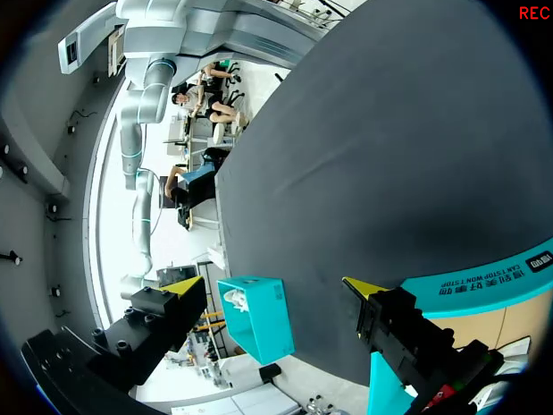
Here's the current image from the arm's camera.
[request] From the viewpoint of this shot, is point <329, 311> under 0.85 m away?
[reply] Yes
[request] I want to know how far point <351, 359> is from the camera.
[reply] About 0.345 m
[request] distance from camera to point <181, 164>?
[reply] About 3.086 m
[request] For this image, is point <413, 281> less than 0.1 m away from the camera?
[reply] No
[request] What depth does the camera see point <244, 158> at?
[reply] About 0.834 m
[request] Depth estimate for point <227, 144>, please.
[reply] About 2.895 m
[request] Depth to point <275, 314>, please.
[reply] About 0.557 m
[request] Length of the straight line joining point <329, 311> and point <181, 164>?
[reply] About 3.420 m
